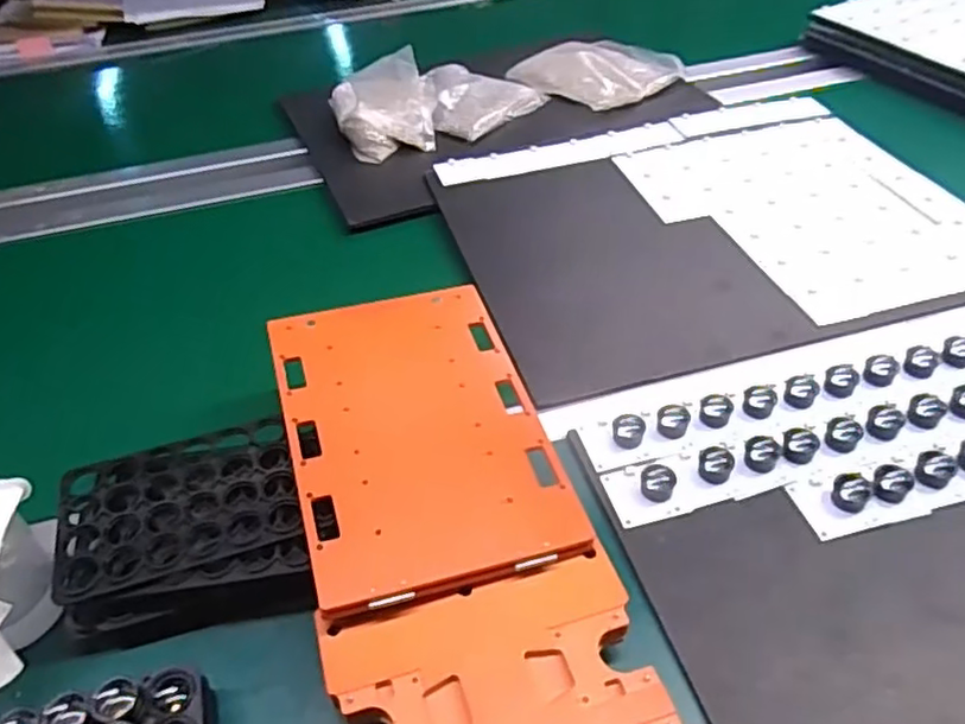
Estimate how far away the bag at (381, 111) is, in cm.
89.3
